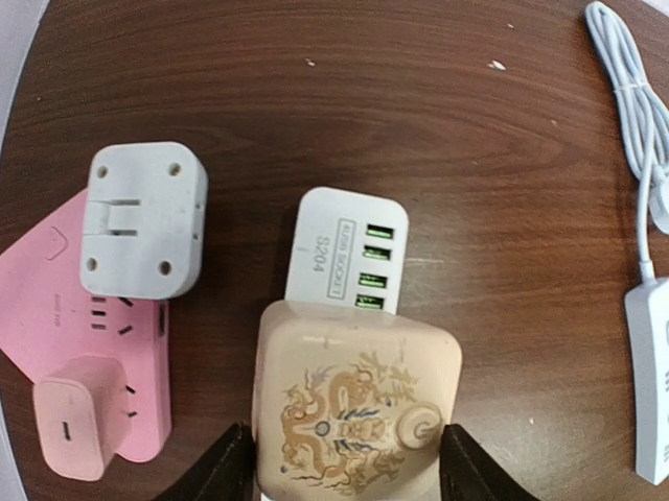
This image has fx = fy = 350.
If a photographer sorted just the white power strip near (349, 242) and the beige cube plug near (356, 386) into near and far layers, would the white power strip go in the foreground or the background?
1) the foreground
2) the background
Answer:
2)
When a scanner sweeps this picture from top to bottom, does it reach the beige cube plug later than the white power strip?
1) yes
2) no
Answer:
1)
